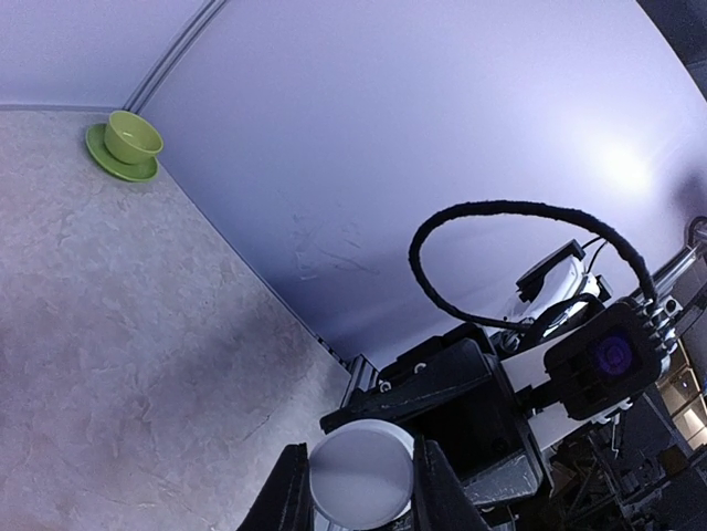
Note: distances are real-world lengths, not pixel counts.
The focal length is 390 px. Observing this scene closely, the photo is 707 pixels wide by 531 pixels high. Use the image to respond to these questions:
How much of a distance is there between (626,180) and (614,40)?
10.85 inches

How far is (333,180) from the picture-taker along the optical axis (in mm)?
713

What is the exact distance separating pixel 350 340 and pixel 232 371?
0.343m

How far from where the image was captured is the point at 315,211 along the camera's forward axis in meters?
0.736

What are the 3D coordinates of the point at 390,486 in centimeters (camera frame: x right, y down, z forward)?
(0.9, 5.4, 8.5)

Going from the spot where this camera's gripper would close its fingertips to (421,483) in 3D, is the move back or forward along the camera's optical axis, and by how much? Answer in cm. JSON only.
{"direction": "back", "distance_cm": 2.0}

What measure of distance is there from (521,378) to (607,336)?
0.199ft

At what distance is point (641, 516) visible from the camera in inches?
77.93

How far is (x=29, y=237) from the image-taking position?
339 millimetres

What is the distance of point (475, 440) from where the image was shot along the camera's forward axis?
0.522ft

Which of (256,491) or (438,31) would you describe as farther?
(438,31)

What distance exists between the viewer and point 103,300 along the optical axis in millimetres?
388

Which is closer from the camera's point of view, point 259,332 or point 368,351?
point 259,332

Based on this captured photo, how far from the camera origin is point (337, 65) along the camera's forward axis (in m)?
0.652

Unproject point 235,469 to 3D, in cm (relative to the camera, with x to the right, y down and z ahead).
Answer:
(-13.2, 22.5, 38.0)

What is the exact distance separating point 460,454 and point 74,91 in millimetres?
792

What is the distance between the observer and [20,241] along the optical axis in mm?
325

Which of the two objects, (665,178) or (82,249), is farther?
(665,178)

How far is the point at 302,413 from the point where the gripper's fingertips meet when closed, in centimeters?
47.6

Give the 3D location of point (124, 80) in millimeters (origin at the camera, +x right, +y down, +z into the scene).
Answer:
(-467, -376, 634)

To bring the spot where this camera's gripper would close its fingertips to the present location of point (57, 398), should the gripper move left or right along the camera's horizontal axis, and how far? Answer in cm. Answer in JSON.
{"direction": "left", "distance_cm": 27.2}

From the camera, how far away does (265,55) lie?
0.667m

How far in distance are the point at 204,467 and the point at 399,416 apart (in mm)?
317

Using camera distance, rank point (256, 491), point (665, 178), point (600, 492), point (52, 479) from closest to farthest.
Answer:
point (52, 479)
point (256, 491)
point (665, 178)
point (600, 492)

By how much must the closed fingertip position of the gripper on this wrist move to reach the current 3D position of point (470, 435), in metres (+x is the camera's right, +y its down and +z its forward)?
(0.051, 0.026, 0.067)

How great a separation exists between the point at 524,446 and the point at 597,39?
0.746 meters

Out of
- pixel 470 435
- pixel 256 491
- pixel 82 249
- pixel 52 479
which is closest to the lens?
pixel 470 435
